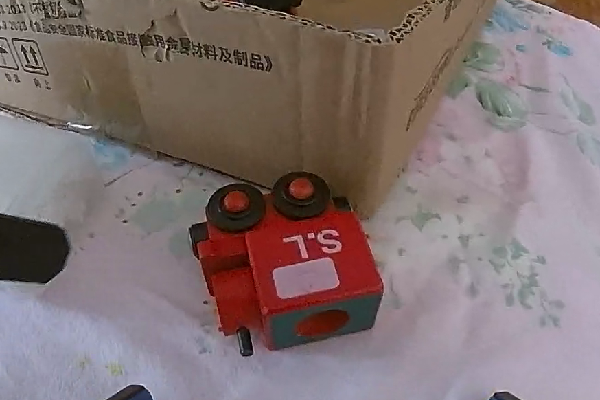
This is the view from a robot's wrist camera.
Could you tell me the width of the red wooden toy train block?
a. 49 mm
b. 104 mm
a
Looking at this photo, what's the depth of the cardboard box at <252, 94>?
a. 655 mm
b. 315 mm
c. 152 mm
c
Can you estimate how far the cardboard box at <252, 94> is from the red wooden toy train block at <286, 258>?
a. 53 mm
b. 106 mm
a
